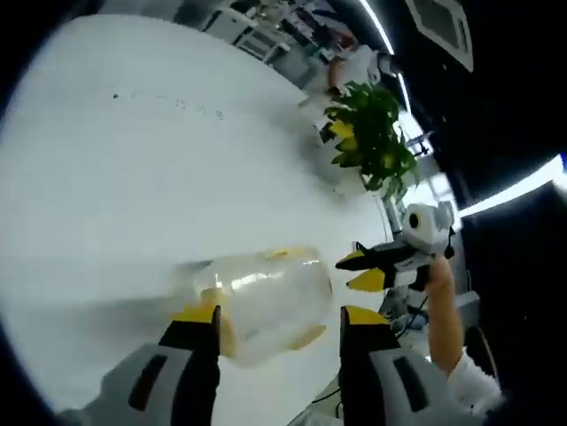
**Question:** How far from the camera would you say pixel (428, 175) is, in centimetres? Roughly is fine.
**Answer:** 383 cm

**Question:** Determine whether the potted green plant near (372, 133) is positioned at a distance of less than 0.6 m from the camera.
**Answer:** Yes

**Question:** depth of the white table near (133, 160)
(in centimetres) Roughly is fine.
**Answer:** 17 cm

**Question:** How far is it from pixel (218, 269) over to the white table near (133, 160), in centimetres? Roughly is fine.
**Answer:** 18 cm

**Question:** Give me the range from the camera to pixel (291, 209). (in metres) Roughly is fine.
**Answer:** 0.38 m

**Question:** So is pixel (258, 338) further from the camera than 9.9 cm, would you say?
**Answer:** Yes

